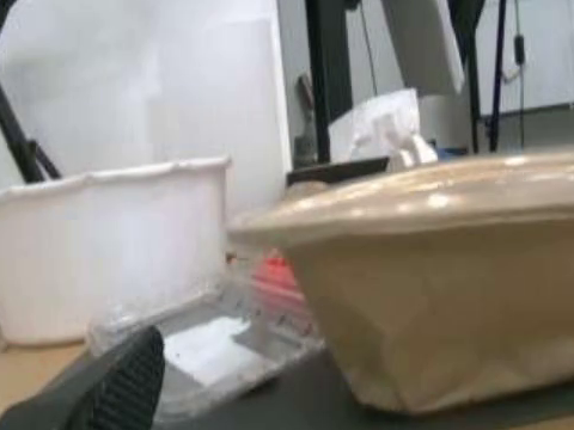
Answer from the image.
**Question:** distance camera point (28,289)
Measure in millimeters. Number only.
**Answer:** 466

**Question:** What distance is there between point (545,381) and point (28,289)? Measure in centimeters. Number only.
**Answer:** 38.8

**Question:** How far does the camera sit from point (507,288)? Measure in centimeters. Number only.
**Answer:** 19.2

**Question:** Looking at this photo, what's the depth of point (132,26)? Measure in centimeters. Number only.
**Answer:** 82.0

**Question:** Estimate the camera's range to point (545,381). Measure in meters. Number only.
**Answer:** 0.215

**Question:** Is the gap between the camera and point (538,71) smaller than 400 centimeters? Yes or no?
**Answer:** Yes

